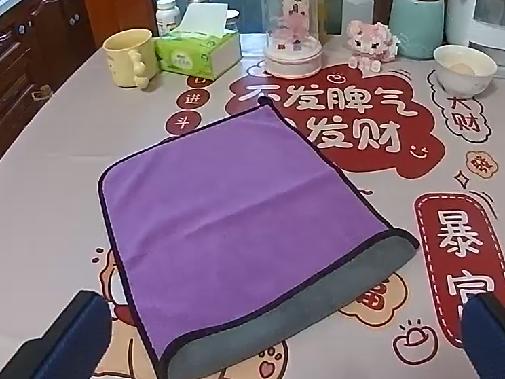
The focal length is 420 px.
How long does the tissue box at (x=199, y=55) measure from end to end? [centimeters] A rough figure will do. 16 centimetres
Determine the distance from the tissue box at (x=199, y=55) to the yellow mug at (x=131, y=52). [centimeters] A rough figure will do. 12 centimetres
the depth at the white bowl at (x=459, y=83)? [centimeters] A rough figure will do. 65 centimetres
